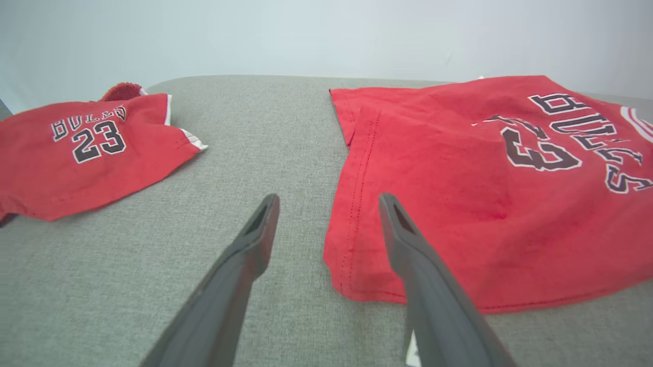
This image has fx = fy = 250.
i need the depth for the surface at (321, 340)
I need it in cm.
Approx. 13.9 cm.
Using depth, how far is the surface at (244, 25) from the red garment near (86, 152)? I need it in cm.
Approx. 50.1 cm.
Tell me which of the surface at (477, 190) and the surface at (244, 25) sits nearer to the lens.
The surface at (477, 190).
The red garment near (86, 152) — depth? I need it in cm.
Approx. 19.4 cm.
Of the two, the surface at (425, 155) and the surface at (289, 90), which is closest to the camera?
The surface at (425, 155).
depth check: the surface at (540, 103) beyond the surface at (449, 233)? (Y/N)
Y.
